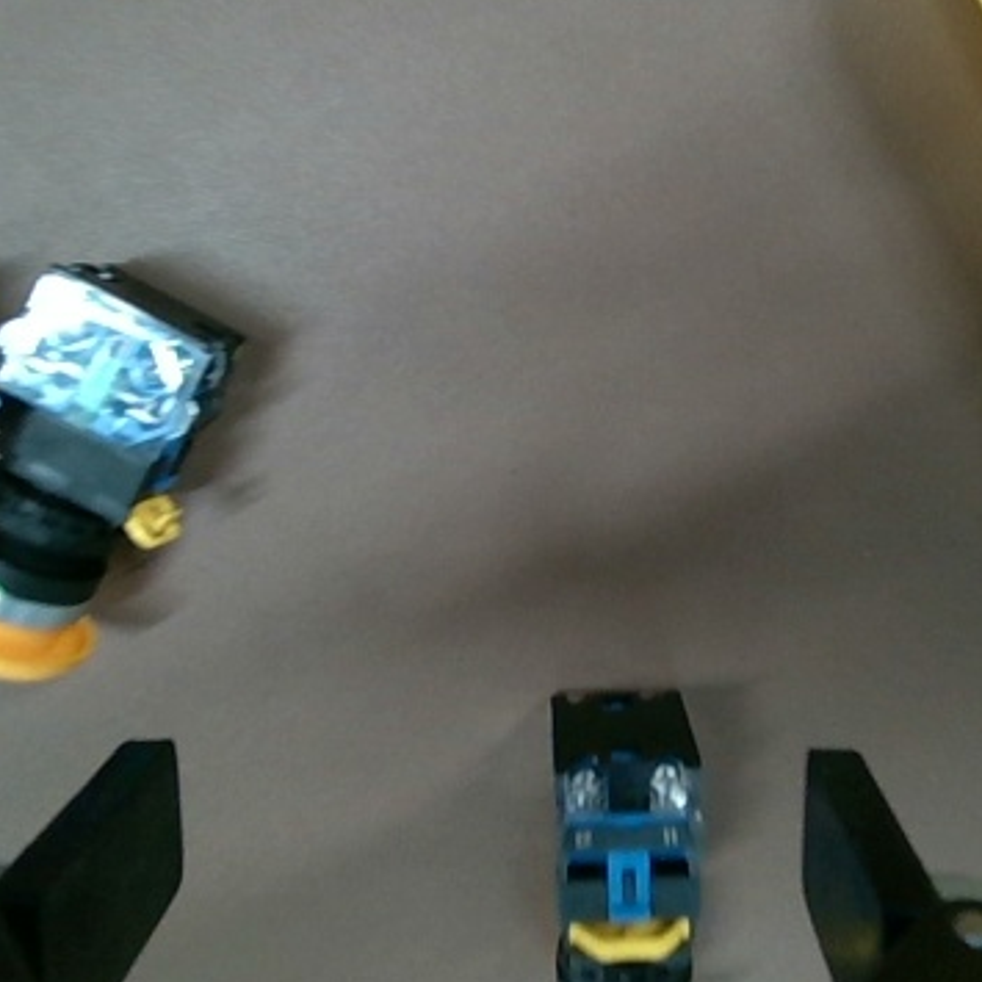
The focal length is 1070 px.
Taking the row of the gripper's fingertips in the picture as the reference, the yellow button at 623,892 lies below it.
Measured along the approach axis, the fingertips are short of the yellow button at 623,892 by 4 centimeters.
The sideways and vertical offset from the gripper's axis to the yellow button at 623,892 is 2 centimeters to the right and 5 centimeters down.
